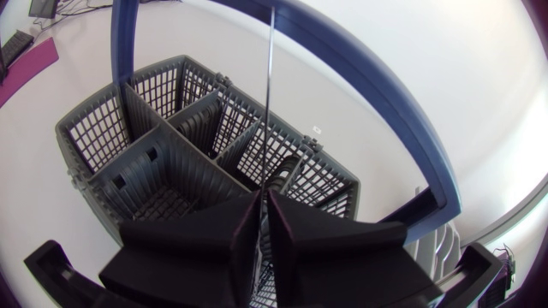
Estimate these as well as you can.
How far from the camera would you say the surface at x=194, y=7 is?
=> Roughly 59.6 centimeters
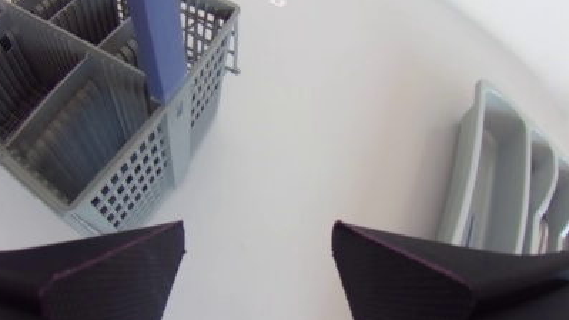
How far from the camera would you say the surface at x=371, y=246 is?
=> Roughly 8.2 centimeters
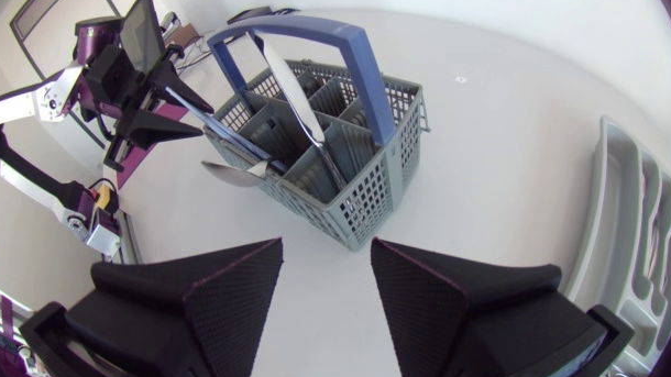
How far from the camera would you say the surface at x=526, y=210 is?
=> Roughly 23.2 centimeters
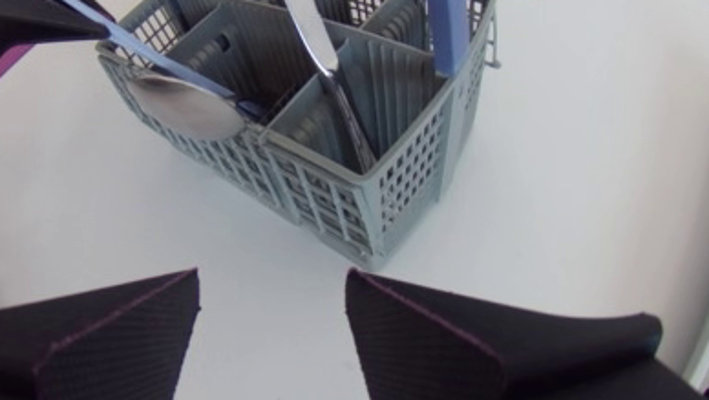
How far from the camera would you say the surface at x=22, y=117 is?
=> Roughly 39.0 centimeters
